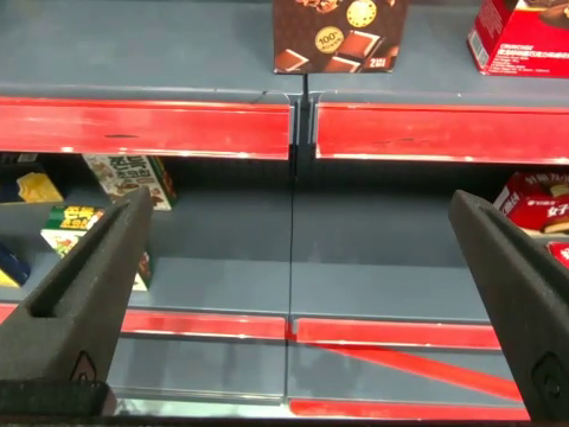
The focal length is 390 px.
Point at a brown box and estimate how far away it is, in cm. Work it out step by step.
Position in the image: (337, 34)
Endpoints: (274, 36), (401, 36)
Size in the image = 401 − 274 = 127 px
Actual size ≈ 9.1 cm
Distance from the camera = focal length × actual size / size in the image = 390 × 9.1 / 127 = 27.9 cm
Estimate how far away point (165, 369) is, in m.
0.931
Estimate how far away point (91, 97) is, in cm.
28.8
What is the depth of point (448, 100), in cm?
28.3
